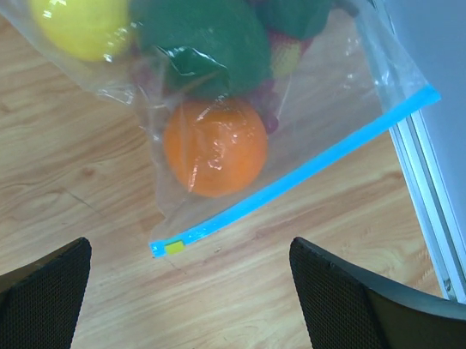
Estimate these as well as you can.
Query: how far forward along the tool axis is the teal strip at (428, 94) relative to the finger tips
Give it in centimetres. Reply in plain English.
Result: Approx. 16.5 centimeters.
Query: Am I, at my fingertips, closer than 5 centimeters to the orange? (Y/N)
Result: N
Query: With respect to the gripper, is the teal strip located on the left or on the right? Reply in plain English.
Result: Looks like right.
